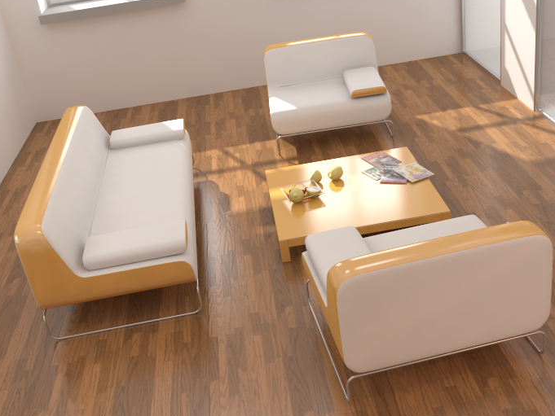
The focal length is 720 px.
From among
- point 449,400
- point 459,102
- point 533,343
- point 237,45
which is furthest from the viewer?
point 237,45

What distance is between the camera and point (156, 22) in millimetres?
6852

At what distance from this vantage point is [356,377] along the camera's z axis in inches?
118

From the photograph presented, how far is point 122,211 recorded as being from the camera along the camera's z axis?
167 inches

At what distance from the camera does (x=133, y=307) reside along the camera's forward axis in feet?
13.1

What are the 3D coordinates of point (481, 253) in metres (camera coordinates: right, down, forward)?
(0.80, 0.18, 2.82)

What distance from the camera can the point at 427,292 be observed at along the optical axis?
2.86m

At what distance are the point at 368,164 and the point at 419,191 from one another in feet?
1.84

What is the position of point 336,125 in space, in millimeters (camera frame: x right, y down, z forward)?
(451, -622, 5469)

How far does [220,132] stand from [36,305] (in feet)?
8.36

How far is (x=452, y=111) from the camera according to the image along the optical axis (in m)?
5.89

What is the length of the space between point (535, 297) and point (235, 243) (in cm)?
200

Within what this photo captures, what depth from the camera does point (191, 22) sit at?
271 inches

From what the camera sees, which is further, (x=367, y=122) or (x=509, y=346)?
(x=367, y=122)

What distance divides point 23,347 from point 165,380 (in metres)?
0.91

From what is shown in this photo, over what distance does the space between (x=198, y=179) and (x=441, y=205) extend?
1.97m

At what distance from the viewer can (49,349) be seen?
375 cm

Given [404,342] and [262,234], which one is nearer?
[404,342]

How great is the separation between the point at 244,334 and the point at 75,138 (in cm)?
187

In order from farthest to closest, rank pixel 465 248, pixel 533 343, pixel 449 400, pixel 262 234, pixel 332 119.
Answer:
1. pixel 332 119
2. pixel 262 234
3. pixel 533 343
4. pixel 449 400
5. pixel 465 248

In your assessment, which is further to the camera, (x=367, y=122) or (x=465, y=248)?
(x=367, y=122)

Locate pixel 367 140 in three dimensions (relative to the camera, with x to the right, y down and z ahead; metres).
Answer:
(0.70, -0.52, 5.60)

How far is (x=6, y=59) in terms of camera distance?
6.61m
